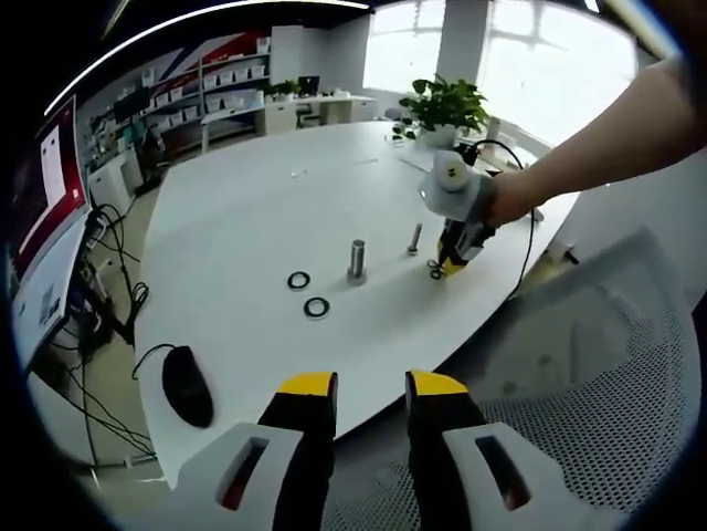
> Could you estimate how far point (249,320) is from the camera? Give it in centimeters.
29 centimeters.
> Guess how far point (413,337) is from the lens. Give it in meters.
0.29 meters.
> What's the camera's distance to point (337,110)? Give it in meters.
3.14 meters.
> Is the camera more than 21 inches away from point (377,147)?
Yes.
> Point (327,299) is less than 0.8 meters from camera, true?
Yes.
